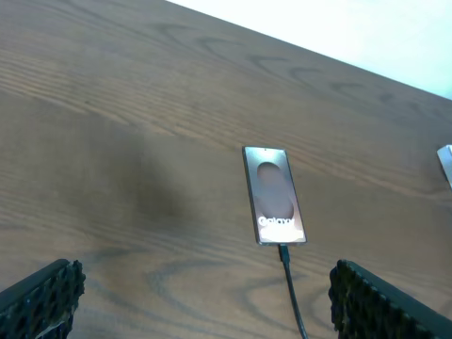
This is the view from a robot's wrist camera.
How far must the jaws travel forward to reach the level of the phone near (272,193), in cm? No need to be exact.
34 cm.
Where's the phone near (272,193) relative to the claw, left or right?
Right.
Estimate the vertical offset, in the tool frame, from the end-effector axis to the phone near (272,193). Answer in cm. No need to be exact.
Down: 17 cm.
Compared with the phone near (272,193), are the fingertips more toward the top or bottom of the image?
Bottom.
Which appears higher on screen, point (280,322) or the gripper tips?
The gripper tips.
